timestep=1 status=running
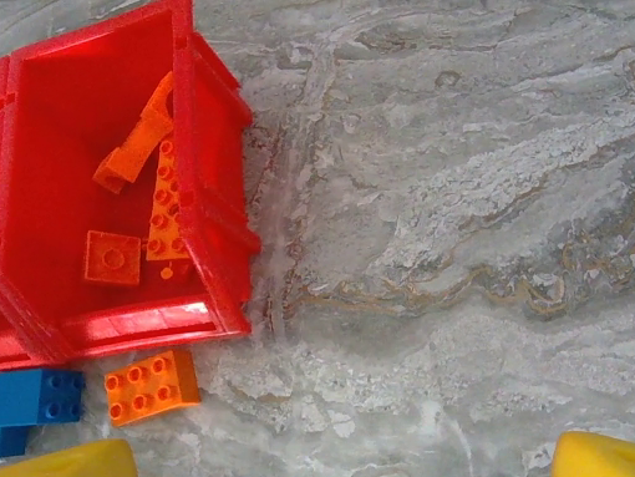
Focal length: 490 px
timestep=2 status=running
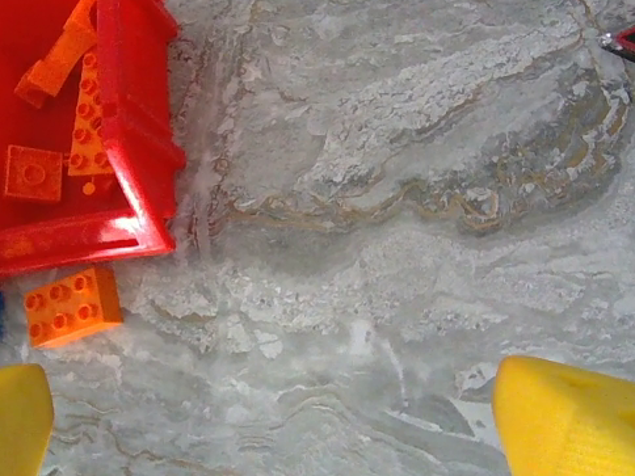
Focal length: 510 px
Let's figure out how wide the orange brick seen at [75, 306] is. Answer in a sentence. It measures about 34 millimeters.
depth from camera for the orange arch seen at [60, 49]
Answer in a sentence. I'd estimate 314 millimeters.
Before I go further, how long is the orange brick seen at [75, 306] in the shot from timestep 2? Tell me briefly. Estimated 52 millimeters.
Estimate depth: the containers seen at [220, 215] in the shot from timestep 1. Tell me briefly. Somewhere near 242 millimeters.
